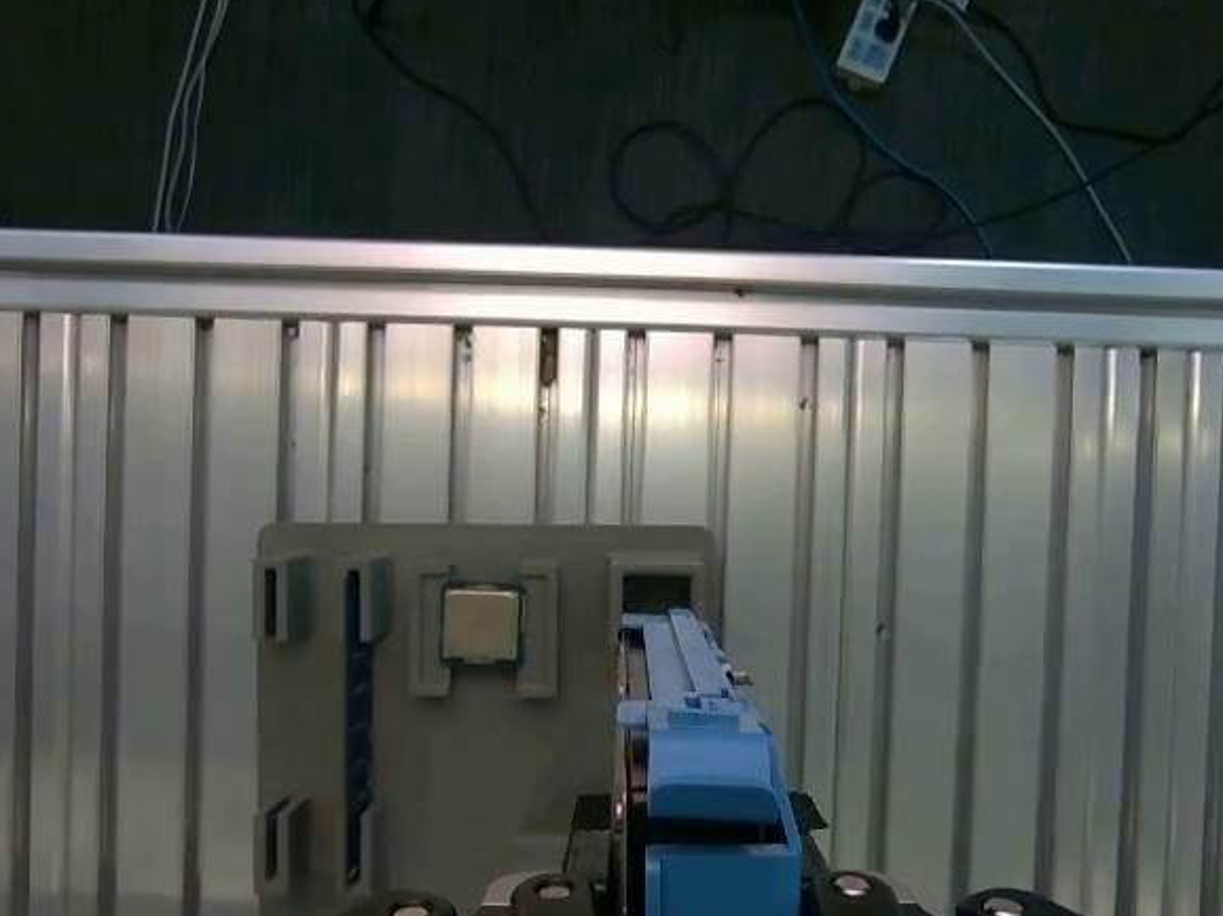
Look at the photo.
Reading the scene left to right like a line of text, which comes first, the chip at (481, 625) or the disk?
the chip

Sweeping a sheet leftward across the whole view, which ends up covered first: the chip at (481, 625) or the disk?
the disk

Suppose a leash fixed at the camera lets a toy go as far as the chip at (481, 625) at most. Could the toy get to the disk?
yes

